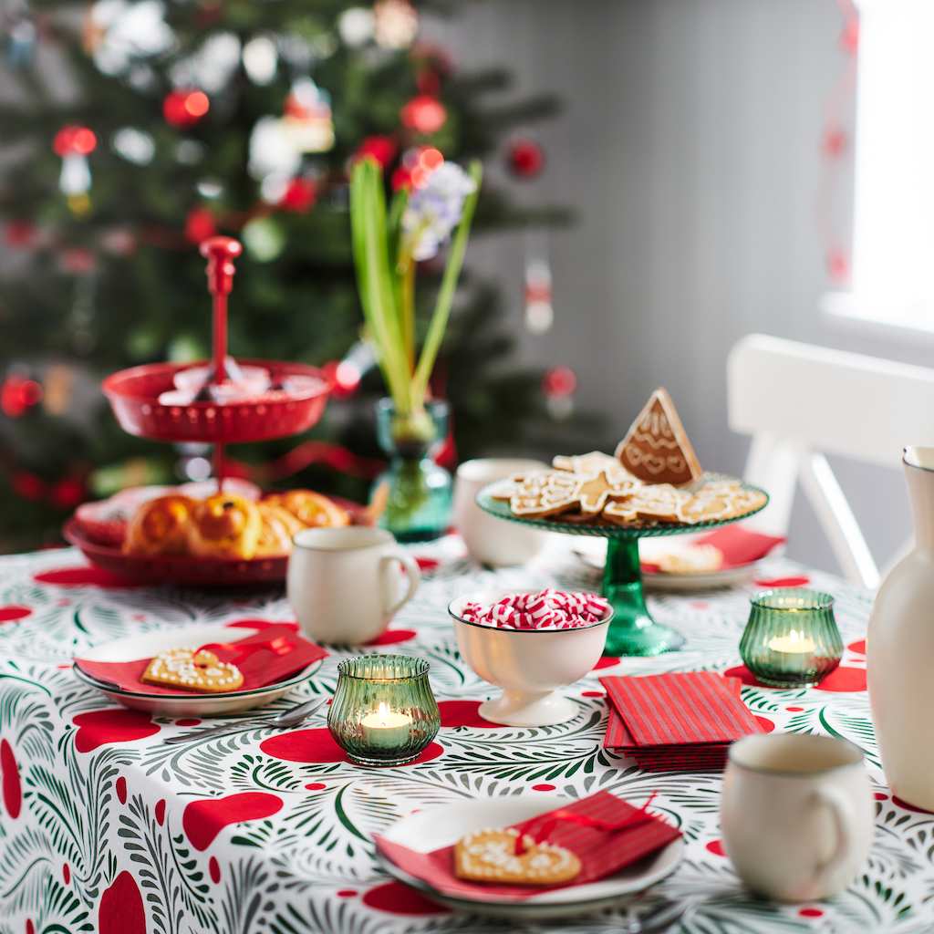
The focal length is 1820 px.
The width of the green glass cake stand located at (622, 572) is 0.21 m.
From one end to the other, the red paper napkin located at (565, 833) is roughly 0.18 m.
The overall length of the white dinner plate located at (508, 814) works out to 0.18 m.
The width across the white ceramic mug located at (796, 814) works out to 0.09 m.
